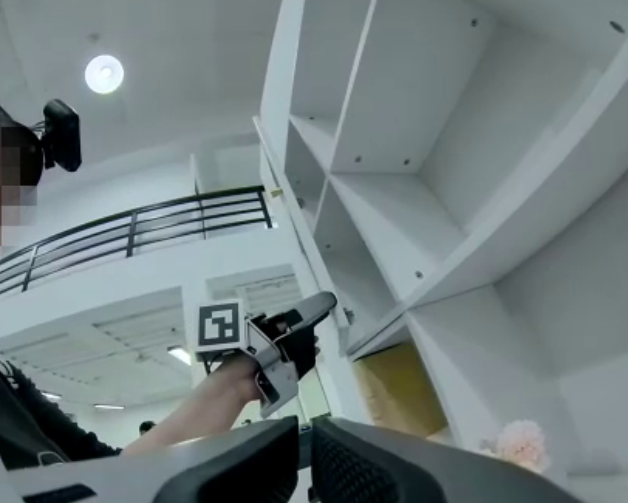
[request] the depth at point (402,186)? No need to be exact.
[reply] Around 52 cm
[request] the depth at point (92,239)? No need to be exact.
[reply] Around 221 cm
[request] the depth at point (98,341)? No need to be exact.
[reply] Around 226 cm
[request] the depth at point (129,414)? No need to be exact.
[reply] Around 364 cm
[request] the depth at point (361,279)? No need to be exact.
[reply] Around 69 cm
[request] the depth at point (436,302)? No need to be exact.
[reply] Around 34 cm
